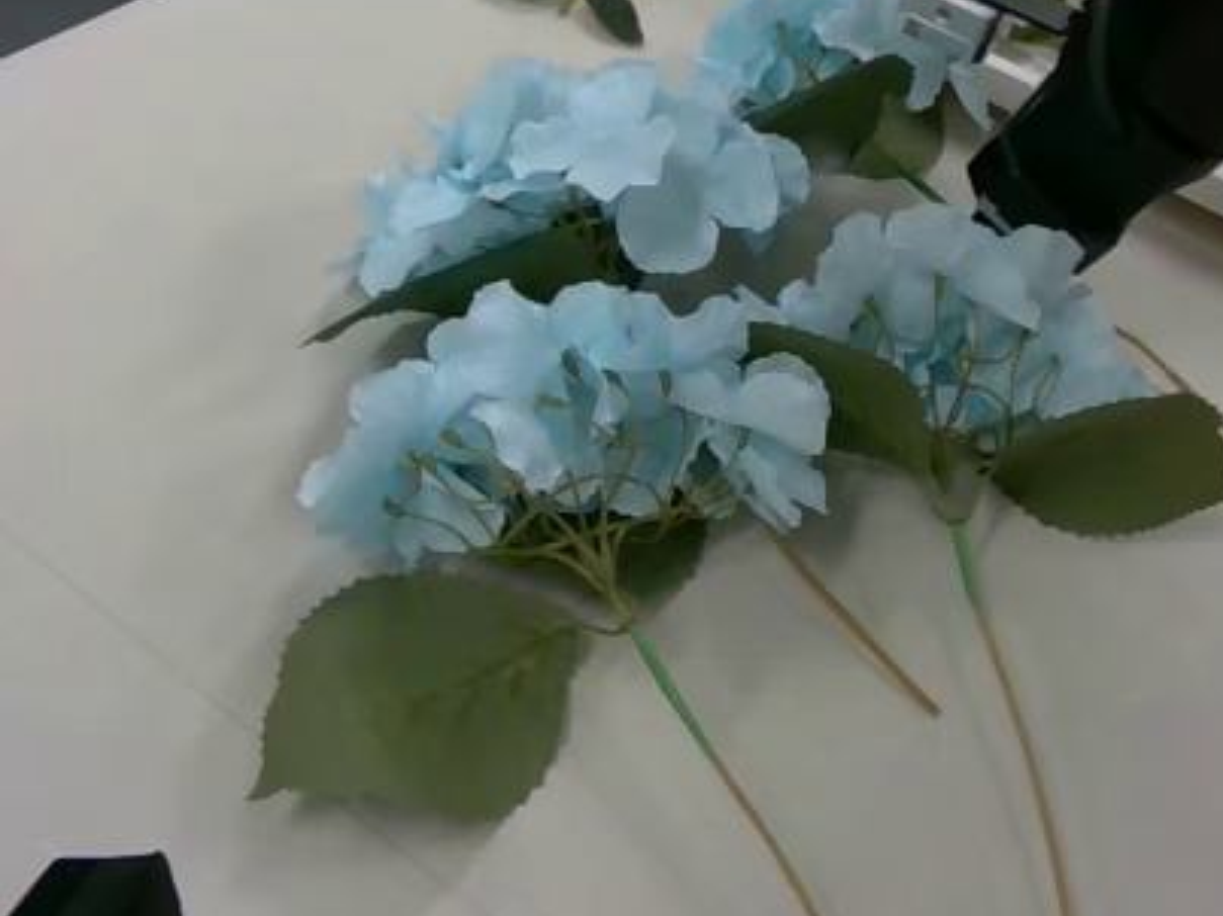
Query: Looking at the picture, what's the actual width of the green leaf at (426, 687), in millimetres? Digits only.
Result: 90
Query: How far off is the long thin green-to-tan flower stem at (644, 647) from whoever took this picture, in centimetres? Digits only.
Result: 40
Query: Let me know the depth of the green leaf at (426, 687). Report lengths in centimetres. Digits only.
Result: 36
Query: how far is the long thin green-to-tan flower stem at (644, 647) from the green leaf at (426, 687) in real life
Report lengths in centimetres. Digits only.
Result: 7
